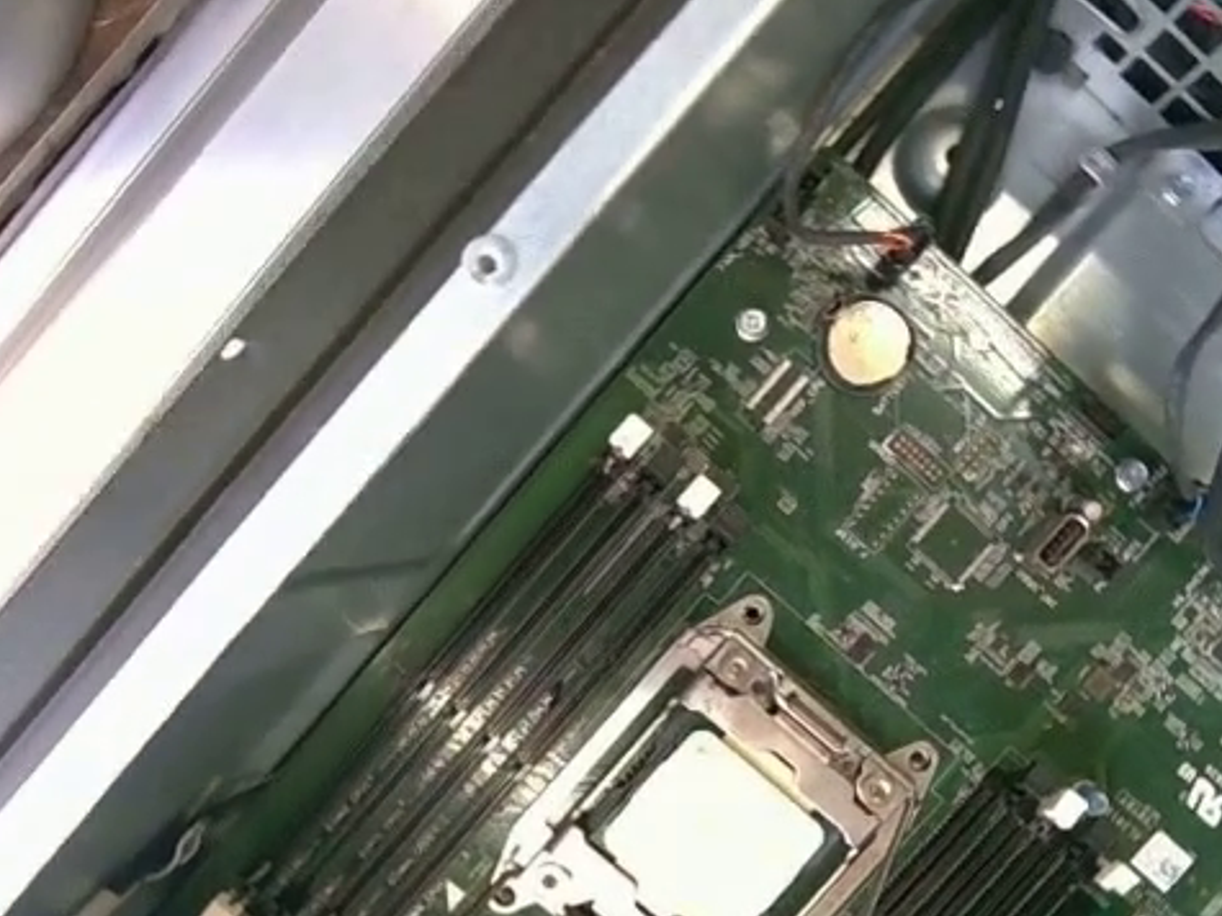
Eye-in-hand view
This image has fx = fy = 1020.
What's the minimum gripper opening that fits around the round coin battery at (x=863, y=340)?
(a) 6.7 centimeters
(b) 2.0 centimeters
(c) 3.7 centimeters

(b)

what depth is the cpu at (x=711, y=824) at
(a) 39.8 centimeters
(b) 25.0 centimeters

(b)

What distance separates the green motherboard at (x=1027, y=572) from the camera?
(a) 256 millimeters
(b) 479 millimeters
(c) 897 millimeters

(a)

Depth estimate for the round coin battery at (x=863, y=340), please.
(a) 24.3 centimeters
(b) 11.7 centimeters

(a)

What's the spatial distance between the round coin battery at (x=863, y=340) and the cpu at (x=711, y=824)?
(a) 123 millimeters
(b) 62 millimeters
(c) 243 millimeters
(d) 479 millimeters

(a)

